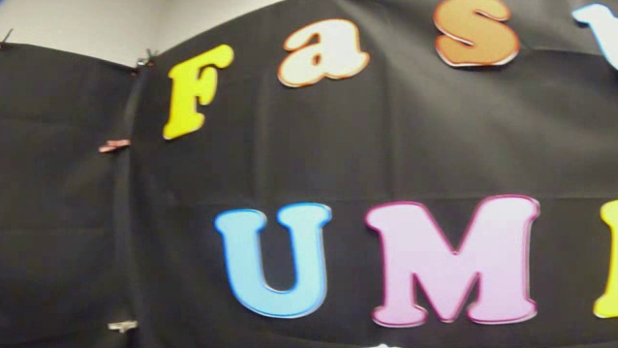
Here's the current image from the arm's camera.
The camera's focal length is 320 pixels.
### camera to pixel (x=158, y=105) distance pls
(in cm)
106.9 centimetres.

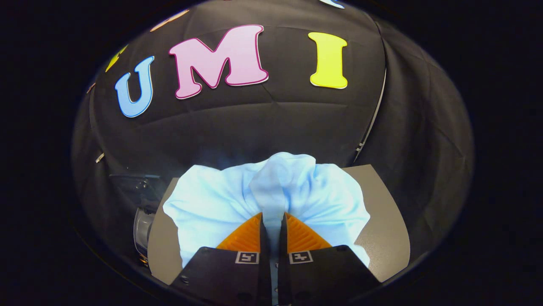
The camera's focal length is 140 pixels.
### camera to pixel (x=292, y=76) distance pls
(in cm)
39.3 centimetres.

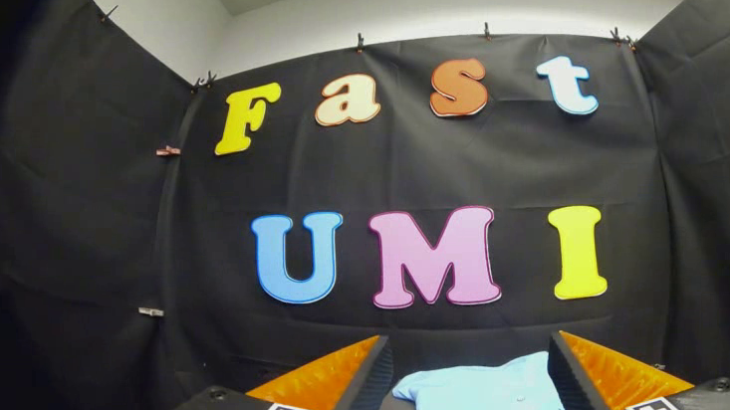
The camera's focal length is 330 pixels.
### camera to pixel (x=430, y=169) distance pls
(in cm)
93.7 centimetres.

